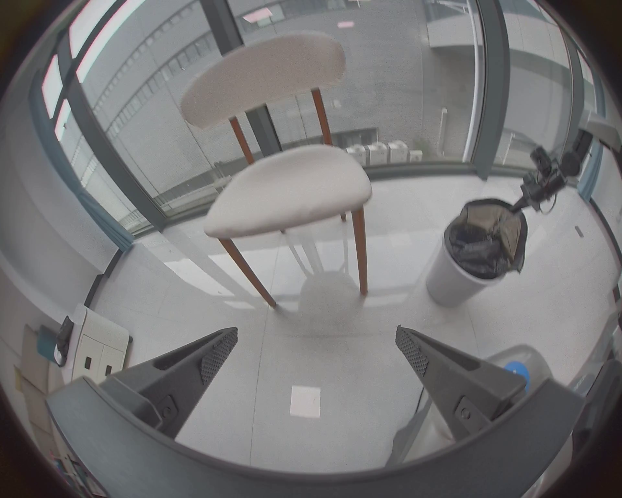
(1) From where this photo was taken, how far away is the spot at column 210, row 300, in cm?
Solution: 73.3 cm.
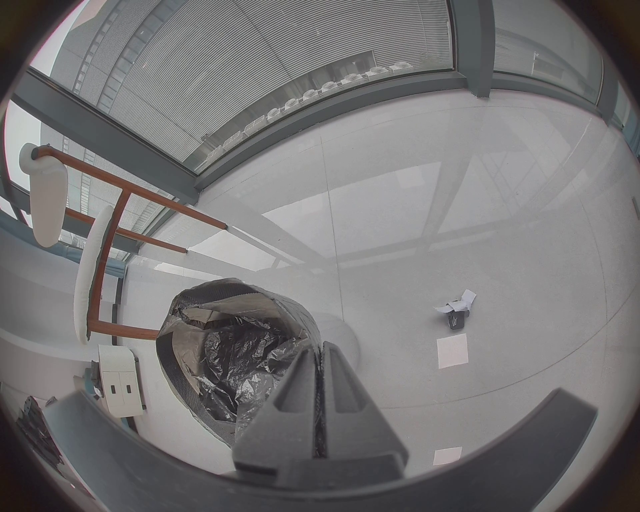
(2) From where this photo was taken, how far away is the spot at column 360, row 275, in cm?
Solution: 36.7 cm.
